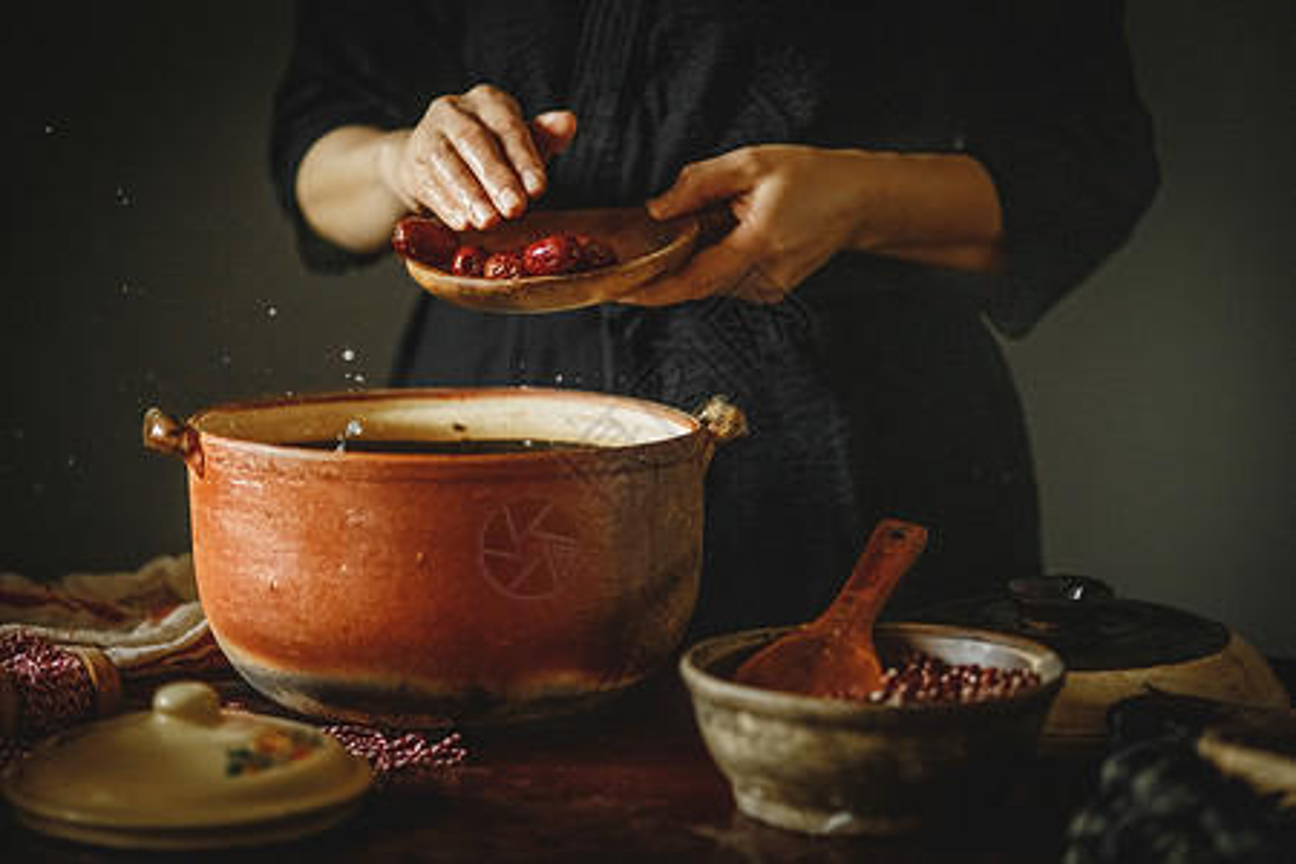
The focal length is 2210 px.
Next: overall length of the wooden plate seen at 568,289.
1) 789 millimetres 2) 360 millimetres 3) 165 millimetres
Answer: 3) 165 millimetres
